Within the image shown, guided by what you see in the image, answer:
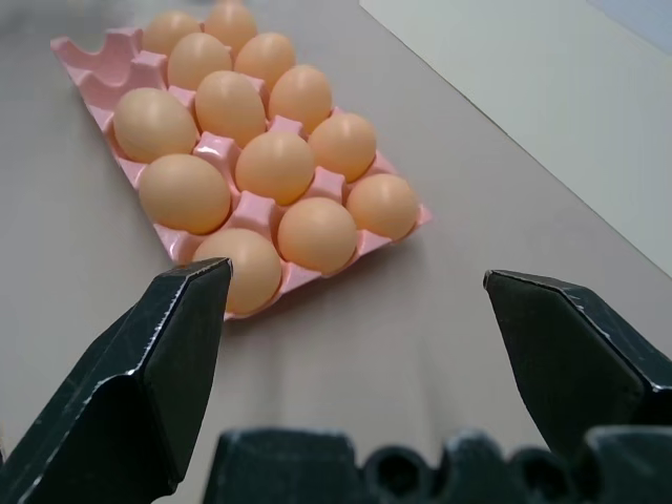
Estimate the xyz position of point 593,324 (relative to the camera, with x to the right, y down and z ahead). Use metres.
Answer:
(0.042, 0.012, 0.066)

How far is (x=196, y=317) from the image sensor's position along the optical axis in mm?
75

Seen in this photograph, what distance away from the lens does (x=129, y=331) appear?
0.202ft

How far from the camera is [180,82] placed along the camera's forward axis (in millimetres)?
254

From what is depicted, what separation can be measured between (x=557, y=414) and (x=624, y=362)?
0.065 feet

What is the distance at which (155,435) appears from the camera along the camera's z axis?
61 millimetres

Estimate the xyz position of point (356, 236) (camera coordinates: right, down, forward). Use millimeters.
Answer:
(13, -7, 211)

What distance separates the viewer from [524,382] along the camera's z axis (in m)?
0.09

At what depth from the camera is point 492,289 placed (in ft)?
0.33

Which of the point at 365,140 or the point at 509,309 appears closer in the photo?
the point at 509,309

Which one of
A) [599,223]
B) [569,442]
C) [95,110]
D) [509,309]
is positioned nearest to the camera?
[569,442]

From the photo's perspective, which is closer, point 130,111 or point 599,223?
point 130,111

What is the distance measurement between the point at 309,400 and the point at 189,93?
191 millimetres

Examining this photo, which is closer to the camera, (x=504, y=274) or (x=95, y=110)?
(x=504, y=274)

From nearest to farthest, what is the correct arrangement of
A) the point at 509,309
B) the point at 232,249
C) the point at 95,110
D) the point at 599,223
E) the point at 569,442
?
the point at 569,442 < the point at 509,309 < the point at 232,249 < the point at 95,110 < the point at 599,223

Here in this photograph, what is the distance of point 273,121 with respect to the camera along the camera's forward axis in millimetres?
254

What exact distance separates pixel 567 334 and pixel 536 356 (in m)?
0.01

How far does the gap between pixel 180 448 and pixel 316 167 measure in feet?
0.61

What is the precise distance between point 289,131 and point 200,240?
7.8 centimetres

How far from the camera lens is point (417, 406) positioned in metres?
0.19

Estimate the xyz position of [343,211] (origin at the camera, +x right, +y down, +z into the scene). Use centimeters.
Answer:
(0.6, -2.0, 20.8)

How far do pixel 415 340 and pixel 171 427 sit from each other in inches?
6.54

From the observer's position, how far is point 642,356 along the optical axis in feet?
0.20
